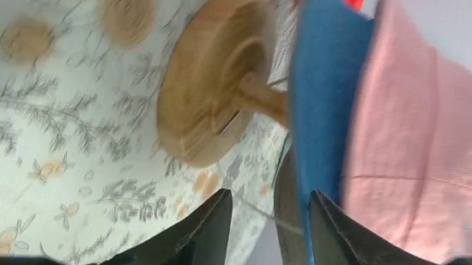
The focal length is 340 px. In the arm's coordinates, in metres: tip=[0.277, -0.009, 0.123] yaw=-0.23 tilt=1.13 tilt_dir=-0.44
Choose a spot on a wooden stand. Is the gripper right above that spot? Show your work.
Wooden stand: pixel (214, 87)
Going straight down, the gripper lands at: (76, 101)
Error right in the picture ≈ 0.078 m
Error up in the picture ≈ -0.061 m (measured parallel to the ground, though from here the point appears above the landing spot)
Picture right, in the arm's axes = (cos(yaw), sin(yaw)) = (cos(-0.23), sin(-0.23)) = (0.974, -0.228)
Picture up, in the arm's axes = (-sin(yaw), cos(yaw)) = (0.228, 0.974)
Move = error right × picture right + error up × picture up = 0.078 × (0.974, -0.228) + (-0.061) × (0.228, 0.974) = (0.062, -0.077) m
New position = tip + move = (0.277, -0.009) + (0.062, -0.077) = (0.339, -0.086) m
Distance to move = √(0.062² + (-0.077)²) = 0.099 m
Lined up (within 0.02 m)? 0.099 ≥ 0.02, so no
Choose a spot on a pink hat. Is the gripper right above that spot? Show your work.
Pink hat: pixel (444, 177)
Going straight down, the gripper lands at: (76, 101)
Error right in the picture ≈ 0.080 m
Error up in the picture ≈ -0.061 m
Picture right, in the arm's axes = (cos(yaw), sin(yaw)) = (cos(-0.23), sin(-0.23)) = (0.974, -0.228)
Picture up, in the arm's axes = (-sin(yaw), cos(yaw)) = (0.228, 0.974)
Move = error right × picture right + error up × picture up = 0.080 × (0.974, -0.228) + (-0.061) × (0.228, 0.974) = (0.064, -0.078) m
New position = tip + move = (0.277, -0.009) + (0.064, -0.078) = (0.341, -0.087) m
Distance to move = √(0.064² + (-0.078)²) = 0.101 m
Lined up (within 0.02 m)? 0.101 ≥ 0.02, so no
